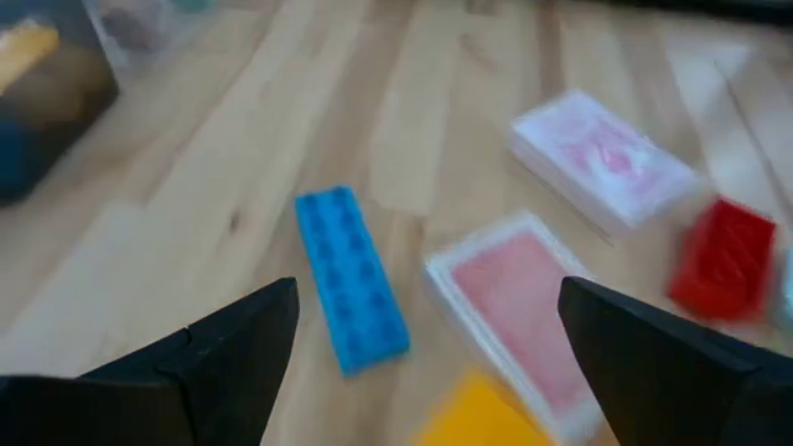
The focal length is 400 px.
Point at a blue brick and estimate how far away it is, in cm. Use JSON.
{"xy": [351, 279], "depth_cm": 18.9}
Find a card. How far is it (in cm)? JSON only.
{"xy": [521, 309], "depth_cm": 18.4}
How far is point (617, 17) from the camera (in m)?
0.373
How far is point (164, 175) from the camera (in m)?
0.235
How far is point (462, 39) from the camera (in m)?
0.337
